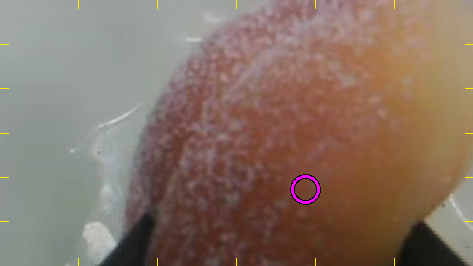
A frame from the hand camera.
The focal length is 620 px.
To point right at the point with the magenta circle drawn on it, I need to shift 0.00 m right and 0.03 m up.
